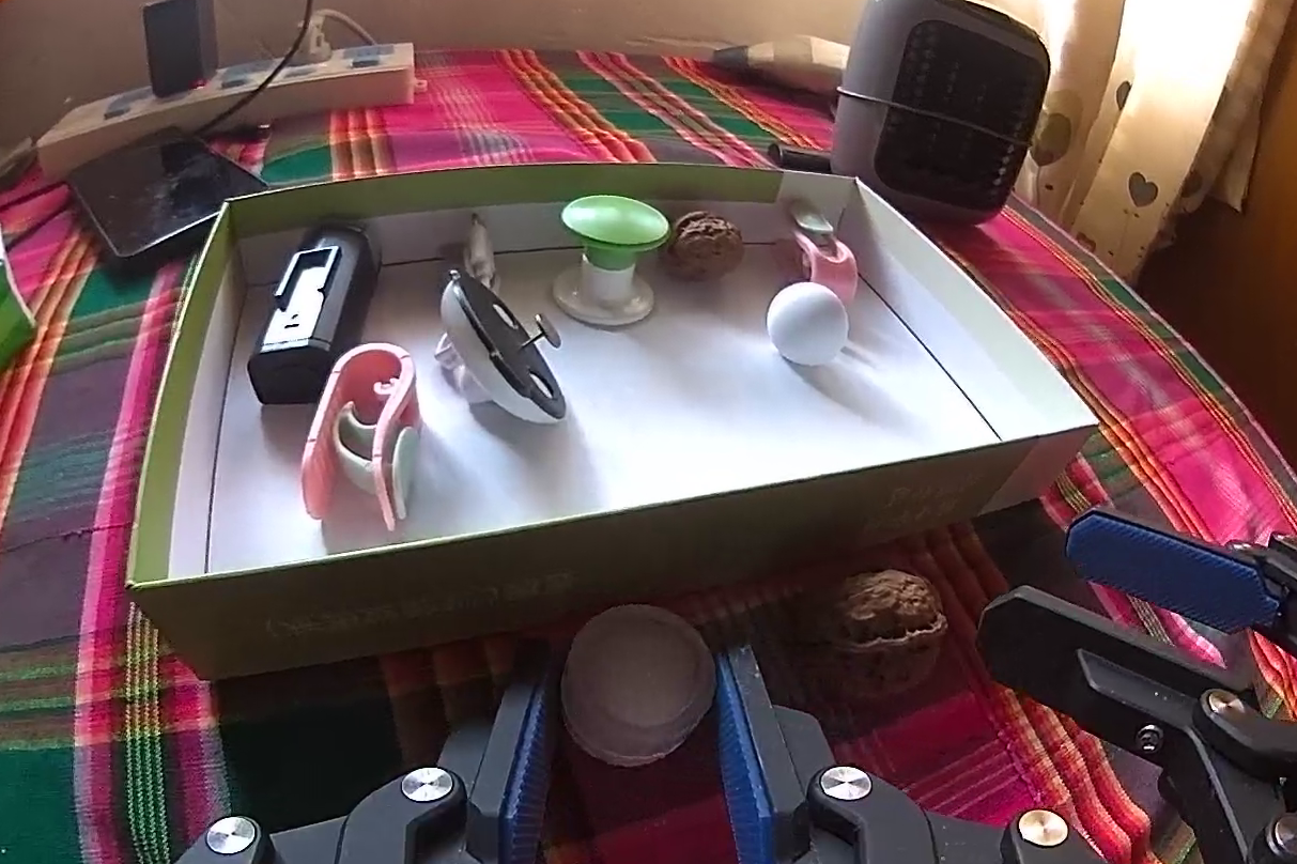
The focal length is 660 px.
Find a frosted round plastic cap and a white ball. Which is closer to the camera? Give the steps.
Frosted round plastic cap: pixel (635, 678), depth: about 11.3 cm
White ball: pixel (807, 315), depth: about 19.2 cm
Comparison: 11.3 < 19.2
Closer to the camera: frosted round plastic cap
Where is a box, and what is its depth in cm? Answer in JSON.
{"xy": [700, 461], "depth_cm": 17.1}
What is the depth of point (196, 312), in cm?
13.7
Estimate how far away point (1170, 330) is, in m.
0.329
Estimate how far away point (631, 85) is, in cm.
40.5
